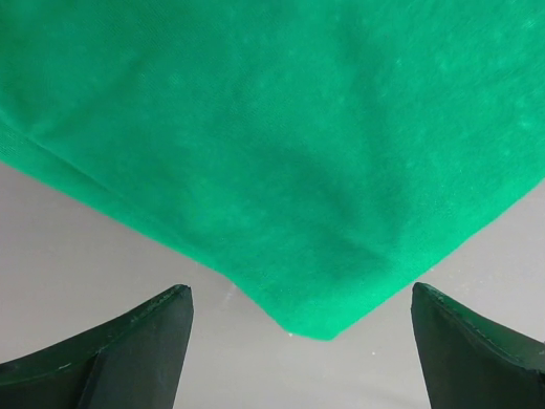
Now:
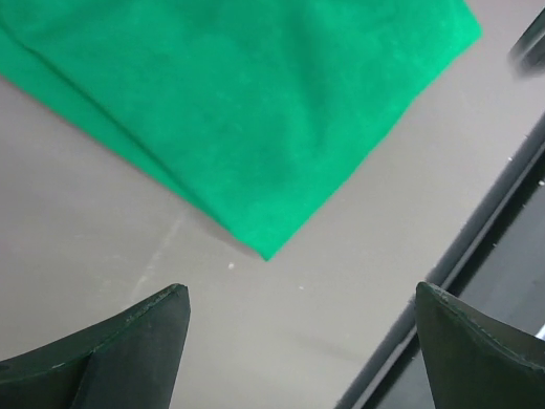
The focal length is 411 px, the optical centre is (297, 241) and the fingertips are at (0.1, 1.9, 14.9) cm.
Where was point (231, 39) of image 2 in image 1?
[270, 127]
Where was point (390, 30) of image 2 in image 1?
[518, 86]
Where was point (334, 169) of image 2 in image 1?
[413, 262]
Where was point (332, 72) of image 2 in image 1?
[417, 153]
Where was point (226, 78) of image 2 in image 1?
[266, 169]
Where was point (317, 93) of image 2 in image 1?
[390, 182]
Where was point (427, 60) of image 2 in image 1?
out of view
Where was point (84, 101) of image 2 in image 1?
[106, 193]
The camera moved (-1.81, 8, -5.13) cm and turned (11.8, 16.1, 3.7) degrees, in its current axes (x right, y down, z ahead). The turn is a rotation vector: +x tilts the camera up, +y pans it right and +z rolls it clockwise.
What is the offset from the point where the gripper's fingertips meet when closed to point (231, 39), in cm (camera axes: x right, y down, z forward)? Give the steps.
Same point in image 1: (270, 127)
Lens distortion: small
With the camera's turn undone = (270, 127) rotated by (-11.8, -16.1, -3.7) degrees = (146, 217)
Disparity in y = 217 − 39 = 178 px
Pixels from centre = 217 − 241 = -24 px
Depth = (focal length × move down − pixels from centre × move ahead) / disparity = (411 × 8 − (-24) × (-5.13)) / 178 = (3288 − 123.12) / 178 = 3164.88 / 178 = 17.8 cm
Right of the camera ≈ -2.9 cm
Down from the camera ≈ -8.9 cm
From the fingertips = (right, down, depth) − fingertips = (-2.9, -8.9, 17.8) − (0.1, 1.9, 14.9) = (-3.0, -10.8, 2.9) cm
Between the fingers? no
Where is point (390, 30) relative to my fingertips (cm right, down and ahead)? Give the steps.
Same point in image 1: (518, 86)
Lens distortion: small
With the camera's turn undone = (518, 86) rotated by (-11.8, -16.1, -3.7) degrees = (372, 179)
Disparity in y = 179 − 30 = 149 px
Pixels from centre = 179 − 241 = -62 px
Depth = (focal length × move down − pixels from centre × move ahead) / disparity = (411 × 8 − (-62) × (-5.13)) / 149 = (3288 − 318.06) / 149 = 2969.94 / 149 = 19.9 cm
Right of the camera = (x − centre x) × depth / focal length = (390 − 297) × 19.9 / 411 = 4.5 cm
Down from the camera = (y − centre y) × depth / focal length = (30 − 241) × 19.9 / 411 = -10.2 cm
From the fingertips = (right, down, depth) − fingertips = (4.5, -10.2, 19.9) − (0.1, 1.9, 14.9) = (4.4, -12.1, 5.0) cm
Between the fingers? no
